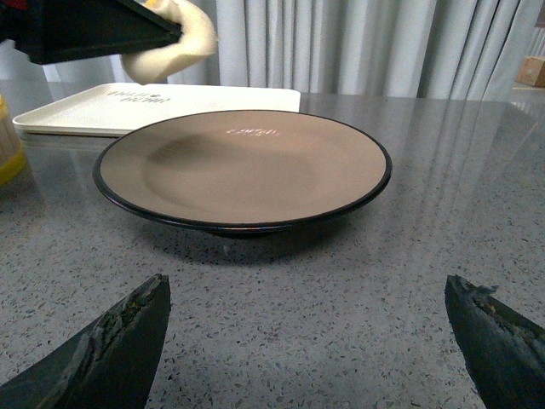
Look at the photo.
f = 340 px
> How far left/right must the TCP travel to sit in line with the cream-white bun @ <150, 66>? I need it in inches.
Centering the tool tip on the cream-white bun @ <150, 66> calls for a sideways translation of 3.6 in to the left.
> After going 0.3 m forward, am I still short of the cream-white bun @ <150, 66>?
No.
